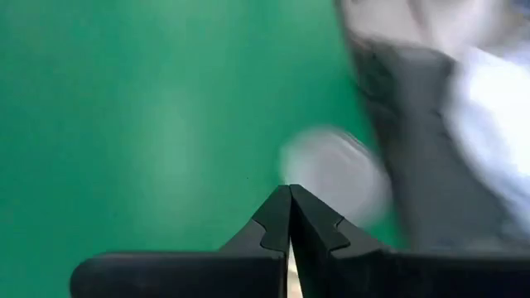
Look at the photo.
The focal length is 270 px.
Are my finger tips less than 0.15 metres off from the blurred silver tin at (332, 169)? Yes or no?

No

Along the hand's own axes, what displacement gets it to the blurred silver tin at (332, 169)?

0.059 metres to the right, 0.061 metres down, 0.169 metres forward

